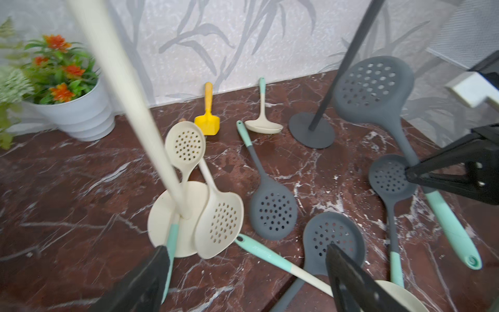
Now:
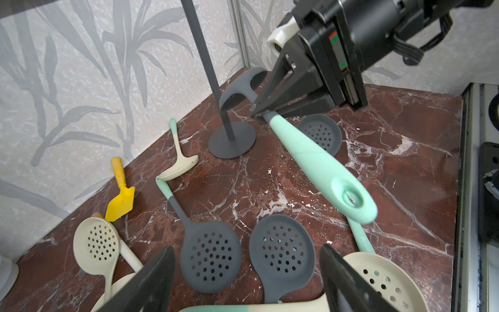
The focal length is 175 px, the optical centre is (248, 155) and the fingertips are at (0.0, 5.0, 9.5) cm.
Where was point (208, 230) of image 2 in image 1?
[281, 192]
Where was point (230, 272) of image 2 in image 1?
[283, 232]
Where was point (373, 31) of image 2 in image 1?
out of view
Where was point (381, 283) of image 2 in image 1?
out of view
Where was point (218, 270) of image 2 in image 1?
[276, 225]
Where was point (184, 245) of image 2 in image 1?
[260, 191]
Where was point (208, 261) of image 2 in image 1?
[272, 213]
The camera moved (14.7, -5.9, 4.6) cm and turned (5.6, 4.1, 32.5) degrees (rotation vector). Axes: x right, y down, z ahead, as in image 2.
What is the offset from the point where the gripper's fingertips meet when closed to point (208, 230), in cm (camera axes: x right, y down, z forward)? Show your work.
In image 1: (281, 192)
Lens distortion: small
With the camera's turn undone = (281, 192) rotated by (-5.6, -4.1, -32.5) degrees = (289, 188)
Disparity in x = 289 - 208 = 81 px
Pixels from centre = 289 - 248 = 41 px
Depth = (focal length * move right - pixels from centre * move ahead) / disparity = (175 * 14.7 - 41 * 4.6) / 81 = (2572.5 - 188.6) / 81 = 2383.9 / 81 = 29.4 cm
Right of the camera: about -6.7 cm
Down from the camera: about 11.8 cm
From the fingertips = (right, down, depth) - fingertips = (-6.7, 11.8, 29.4) - (0.0, 5.0, 9.5) = (-6.7, 6.8, 19.9) cm
Between the fingers? no
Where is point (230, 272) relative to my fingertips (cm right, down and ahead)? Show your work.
In image 1: (283, 232)
Lens distortion: small
With the camera's turn undone = (283, 232) rotated by (-5.6, -4.1, -32.5) degrees = (313, 222)
Disparity in x = 313 - 230 = 83 px
Pixels from centre = 313 - 248 = 65 px
Depth = (focal length * move right - pixels from centre * move ahead) / disparity = (175 * 14.7 - 65 * 4.6) / 83 = (2572.5 - 299) / 83 = 2273.5 / 83 = 27.4 cm
Right of the camera: about -2.8 cm
Down from the camera: about 17.3 cm
From the fingertips = (right, down, depth) - fingertips = (-2.8, 17.3, 27.4) - (0.0, 5.0, 9.5) = (-2.8, 12.3, 17.9) cm
Between the fingers? no
